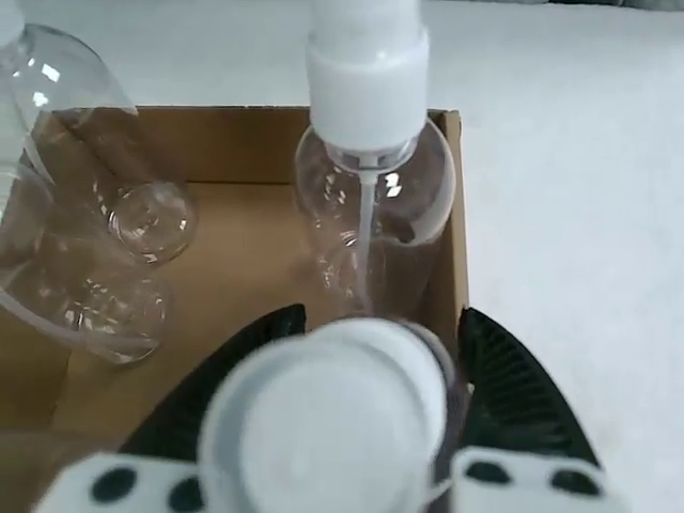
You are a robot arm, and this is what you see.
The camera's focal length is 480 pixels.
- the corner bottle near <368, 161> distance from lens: 96 millimetres.
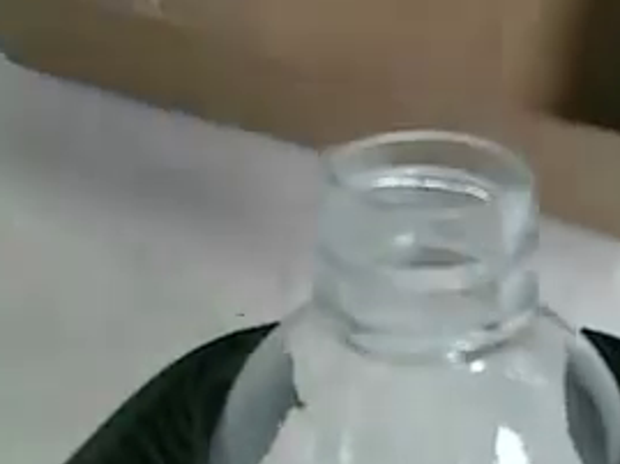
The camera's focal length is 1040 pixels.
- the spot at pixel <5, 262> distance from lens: 244 millimetres.
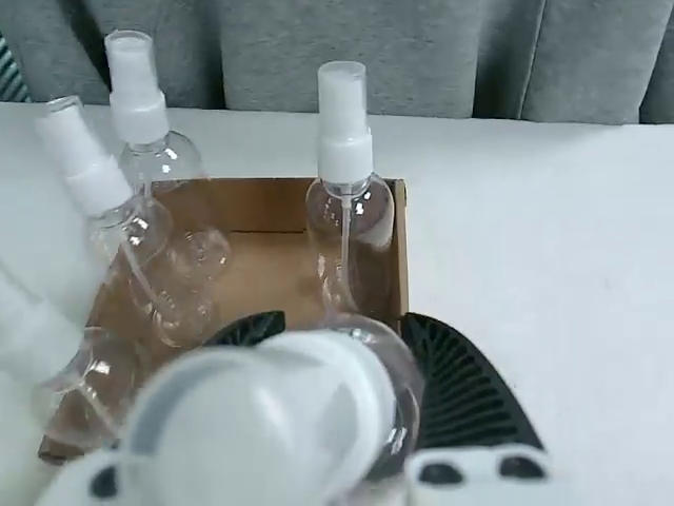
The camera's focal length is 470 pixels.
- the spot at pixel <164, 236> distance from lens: 212 millimetres.
